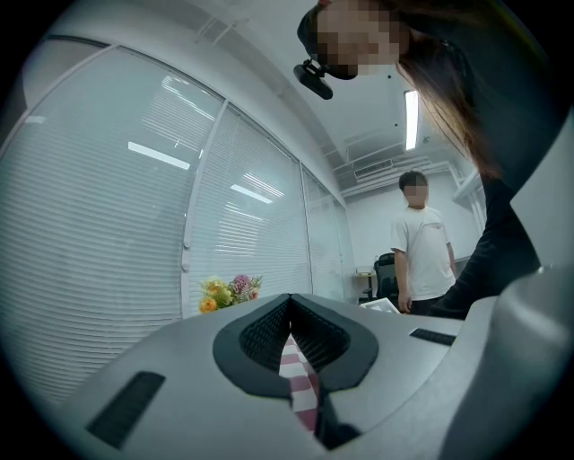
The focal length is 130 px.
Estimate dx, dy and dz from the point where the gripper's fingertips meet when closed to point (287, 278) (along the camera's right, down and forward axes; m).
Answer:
(-0.010, 0.315, 0.894)

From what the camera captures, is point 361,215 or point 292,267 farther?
point 361,215

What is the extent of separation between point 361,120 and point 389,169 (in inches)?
49.54

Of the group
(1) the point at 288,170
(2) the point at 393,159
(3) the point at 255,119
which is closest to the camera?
(3) the point at 255,119

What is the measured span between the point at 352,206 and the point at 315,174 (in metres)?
1.827

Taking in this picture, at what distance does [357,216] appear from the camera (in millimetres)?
3114

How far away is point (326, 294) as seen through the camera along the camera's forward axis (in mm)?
1484

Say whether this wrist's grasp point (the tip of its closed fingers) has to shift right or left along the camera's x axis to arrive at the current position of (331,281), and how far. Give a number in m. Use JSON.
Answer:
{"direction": "right", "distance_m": 0.558}

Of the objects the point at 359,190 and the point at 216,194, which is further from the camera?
the point at 359,190

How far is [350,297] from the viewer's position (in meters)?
2.239

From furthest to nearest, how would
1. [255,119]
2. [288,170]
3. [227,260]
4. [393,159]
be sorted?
1. [393,159]
2. [288,170]
3. [255,119]
4. [227,260]

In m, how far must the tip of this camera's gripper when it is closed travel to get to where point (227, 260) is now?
0.648

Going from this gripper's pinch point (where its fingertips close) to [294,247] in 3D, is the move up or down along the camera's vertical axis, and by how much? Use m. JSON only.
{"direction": "down", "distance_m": 0.099}

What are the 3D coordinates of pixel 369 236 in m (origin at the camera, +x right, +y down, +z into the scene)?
(1.887, 0.158, 2.871)

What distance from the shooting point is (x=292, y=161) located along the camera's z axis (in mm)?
1508

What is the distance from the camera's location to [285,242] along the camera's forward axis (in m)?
1.078

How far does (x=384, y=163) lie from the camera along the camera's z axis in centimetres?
242.8

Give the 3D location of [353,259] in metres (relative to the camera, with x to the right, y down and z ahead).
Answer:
(1.520, 0.674, 2.905)

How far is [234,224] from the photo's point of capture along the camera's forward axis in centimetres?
74.5

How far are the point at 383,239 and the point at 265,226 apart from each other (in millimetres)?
2907

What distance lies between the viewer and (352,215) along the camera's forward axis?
3178 mm

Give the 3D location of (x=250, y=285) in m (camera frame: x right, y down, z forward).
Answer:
(-0.138, 0.206, 0.475)

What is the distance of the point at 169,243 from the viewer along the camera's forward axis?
1.519ft

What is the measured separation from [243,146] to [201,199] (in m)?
0.577

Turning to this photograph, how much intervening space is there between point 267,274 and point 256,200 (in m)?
0.506

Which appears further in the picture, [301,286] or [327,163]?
[327,163]

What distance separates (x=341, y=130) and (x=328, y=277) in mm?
2564
